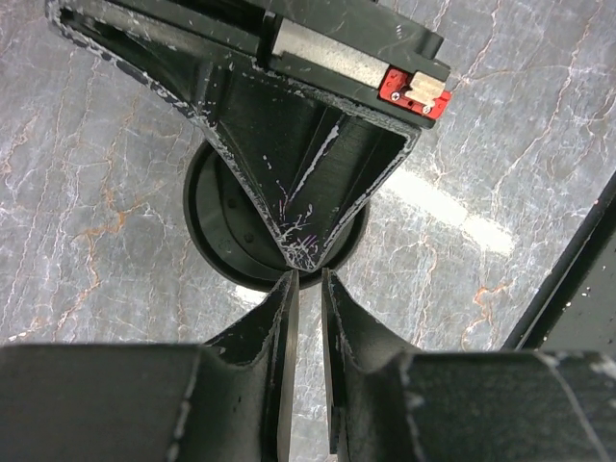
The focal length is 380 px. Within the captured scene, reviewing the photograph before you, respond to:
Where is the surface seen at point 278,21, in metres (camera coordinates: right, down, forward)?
(-0.008, -0.050, 0.089)

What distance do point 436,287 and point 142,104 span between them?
249 millimetres

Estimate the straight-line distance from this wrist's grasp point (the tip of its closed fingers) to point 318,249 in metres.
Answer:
0.012

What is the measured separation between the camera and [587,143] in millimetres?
282

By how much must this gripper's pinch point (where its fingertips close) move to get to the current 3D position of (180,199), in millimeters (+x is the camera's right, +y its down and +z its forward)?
(-93, -42, 118)

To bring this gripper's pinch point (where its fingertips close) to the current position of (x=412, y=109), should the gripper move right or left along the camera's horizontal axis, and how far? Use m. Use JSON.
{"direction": "right", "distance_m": 0.029}

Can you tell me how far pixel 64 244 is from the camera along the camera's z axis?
0.870 feet

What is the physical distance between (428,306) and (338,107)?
220 millimetres

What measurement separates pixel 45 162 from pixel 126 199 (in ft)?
0.197

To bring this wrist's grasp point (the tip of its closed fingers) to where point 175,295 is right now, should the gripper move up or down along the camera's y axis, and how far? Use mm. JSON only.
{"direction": "down", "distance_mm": 27}

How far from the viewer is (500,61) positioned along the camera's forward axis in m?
0.272

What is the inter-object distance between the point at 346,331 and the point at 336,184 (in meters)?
0.060

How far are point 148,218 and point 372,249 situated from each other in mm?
163

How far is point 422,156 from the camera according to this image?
275 millimetres

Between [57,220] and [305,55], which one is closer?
[305,55]

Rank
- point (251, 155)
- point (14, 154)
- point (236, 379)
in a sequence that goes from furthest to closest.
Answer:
point (14, 154)
point (251, 155)
point (236, 379)

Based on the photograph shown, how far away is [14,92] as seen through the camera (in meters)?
0.254

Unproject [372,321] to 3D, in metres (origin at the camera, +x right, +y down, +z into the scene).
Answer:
(0.014, 0.022, 0.093)

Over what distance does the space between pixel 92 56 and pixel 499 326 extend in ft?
1.163

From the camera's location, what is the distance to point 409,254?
0.923ft

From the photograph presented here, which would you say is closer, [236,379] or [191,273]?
[236,379]

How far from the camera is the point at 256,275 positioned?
175mm

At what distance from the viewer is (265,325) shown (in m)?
0.091

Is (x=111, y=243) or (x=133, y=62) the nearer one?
(x=133, y=62)

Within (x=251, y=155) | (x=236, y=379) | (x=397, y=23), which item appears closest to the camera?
(x=236, y=379)

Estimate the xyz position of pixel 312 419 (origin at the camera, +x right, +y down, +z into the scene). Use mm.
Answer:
(-1, 144, 289)

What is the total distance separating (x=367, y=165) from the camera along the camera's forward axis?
0.419ft
